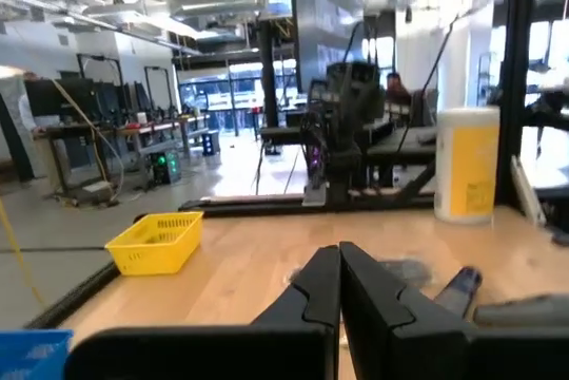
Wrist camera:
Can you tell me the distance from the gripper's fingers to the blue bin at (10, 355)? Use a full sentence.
The distance from the fingertips to the blue bin at (10, 355) is 14.9in.
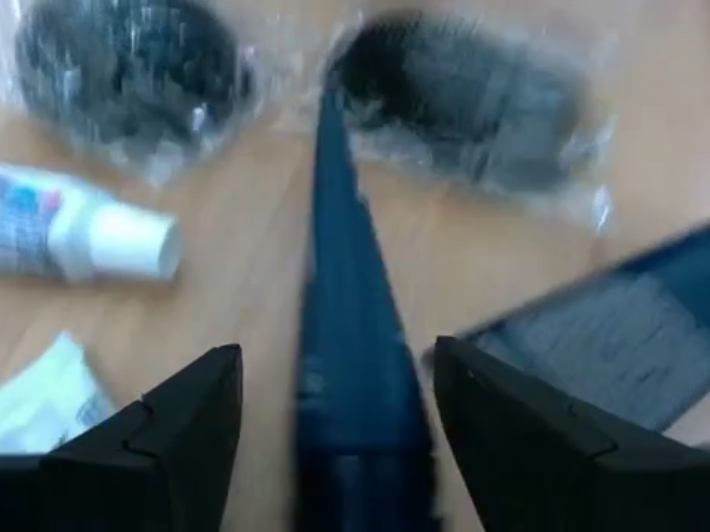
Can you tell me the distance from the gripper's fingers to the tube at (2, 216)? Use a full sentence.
The distance from the fingertips to the tube at (2, 216) is 3.3in.
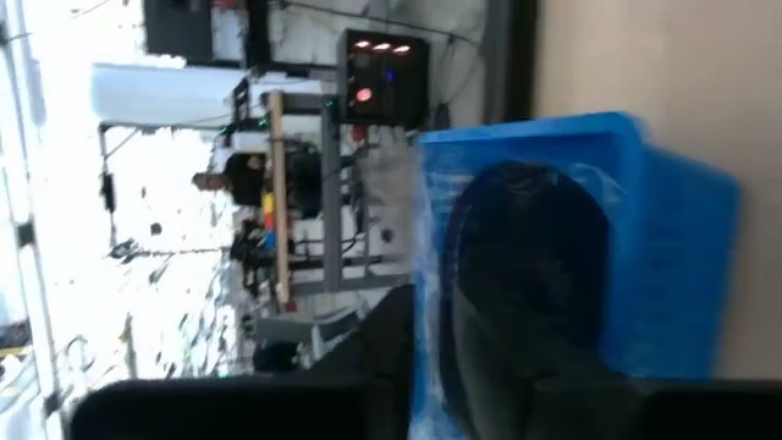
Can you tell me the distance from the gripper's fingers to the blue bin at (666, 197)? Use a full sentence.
The distance from the fingertips to the blue bin at (666, 197) is 2.4in.
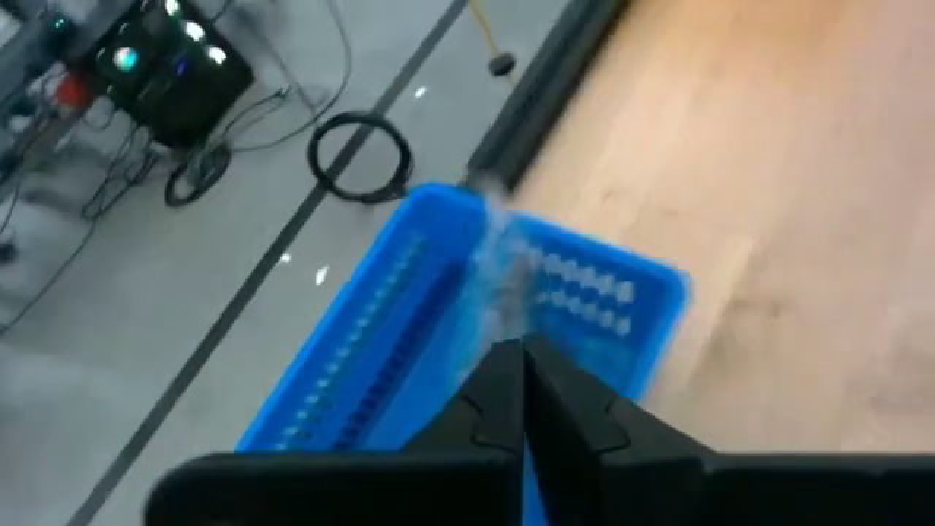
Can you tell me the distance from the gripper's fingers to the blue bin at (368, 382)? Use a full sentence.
The distance from the fingertips to the blue bin at (368, 382) is 4.2in.
